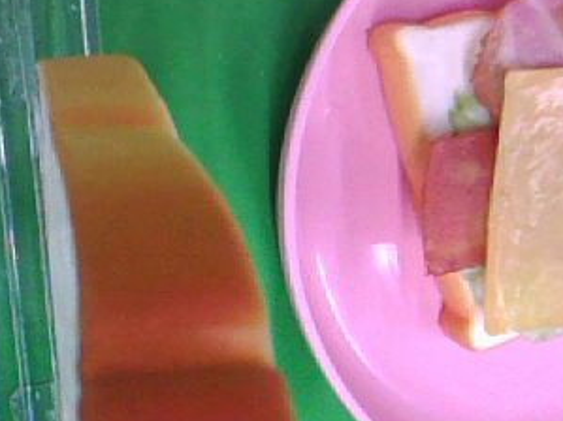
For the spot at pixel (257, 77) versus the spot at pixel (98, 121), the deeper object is the spot at pixel (257, 77).
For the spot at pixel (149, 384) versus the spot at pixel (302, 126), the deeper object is the spot at pixel (302, 126).
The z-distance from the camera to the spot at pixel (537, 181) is 29.3cm.
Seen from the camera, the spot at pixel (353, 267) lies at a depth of 31.0cm.
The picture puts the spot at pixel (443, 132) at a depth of 29.3cm.
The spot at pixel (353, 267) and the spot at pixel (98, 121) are 18.7cm apart.
